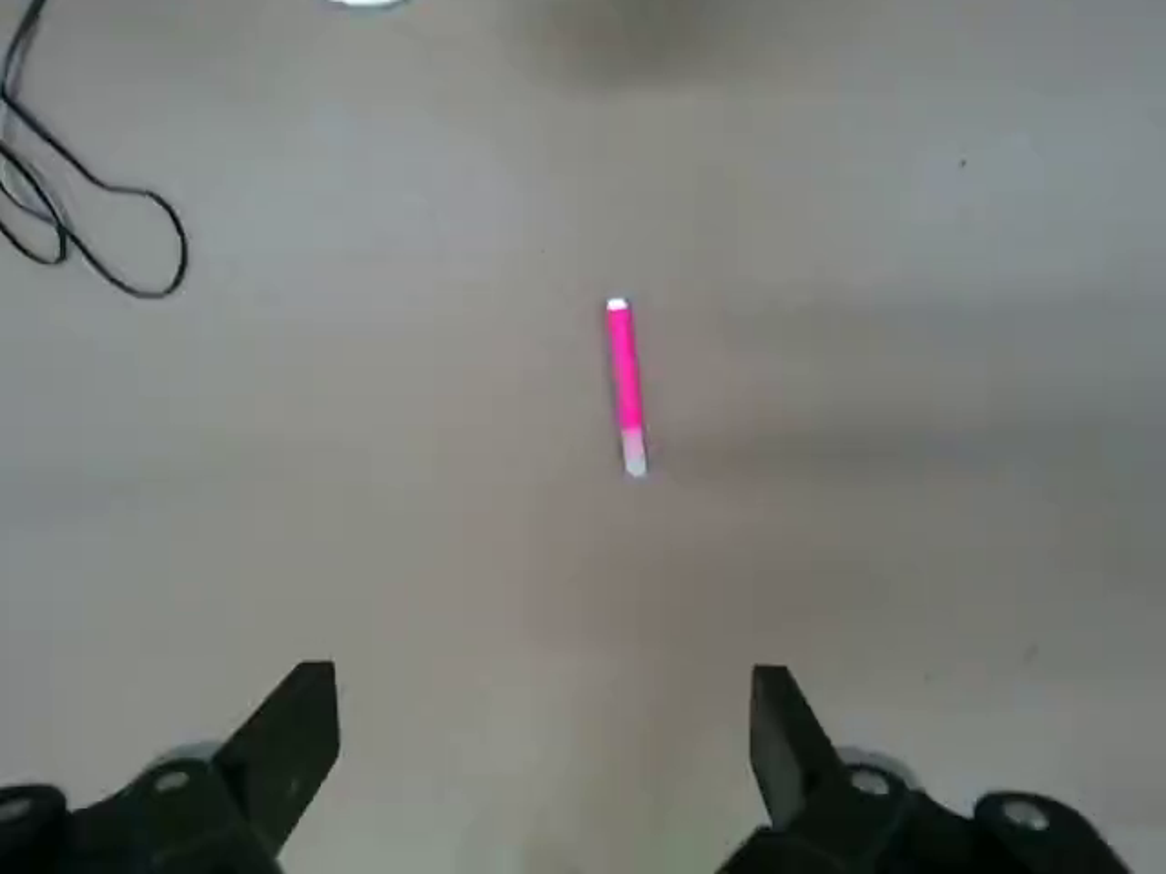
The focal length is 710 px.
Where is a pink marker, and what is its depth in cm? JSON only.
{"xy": [625, 363], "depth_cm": 52.1}
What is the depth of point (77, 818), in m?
0.098
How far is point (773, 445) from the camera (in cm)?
54.3
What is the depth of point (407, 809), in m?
0.638
